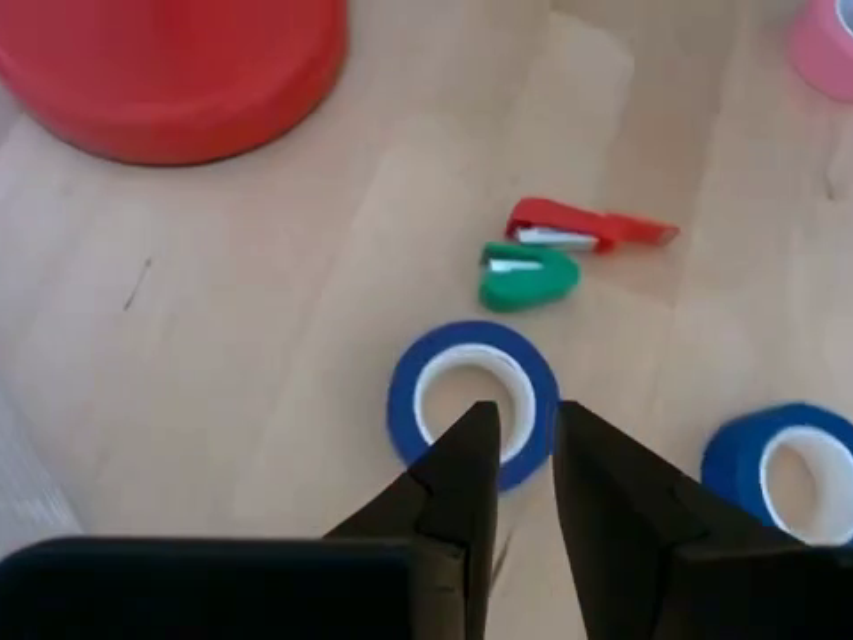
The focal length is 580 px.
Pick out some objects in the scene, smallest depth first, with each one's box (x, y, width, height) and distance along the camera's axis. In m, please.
- blue tape roll: [387, 322, 173, 169], 0.215 m
- green plastic clip: [480, 244, 99, 69], 0.232 m
- red plastic clip: [506, 197, 173, 57], 0.238 m

